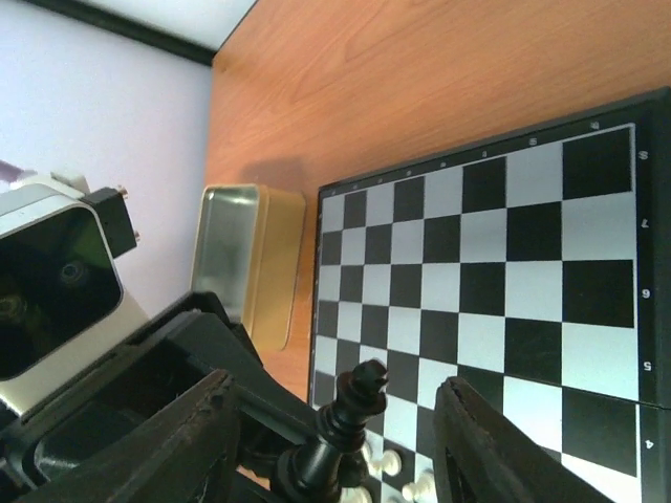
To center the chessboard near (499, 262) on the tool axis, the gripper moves 93 mm right and 44 mm down.
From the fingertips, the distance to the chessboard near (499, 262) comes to 174 mm.
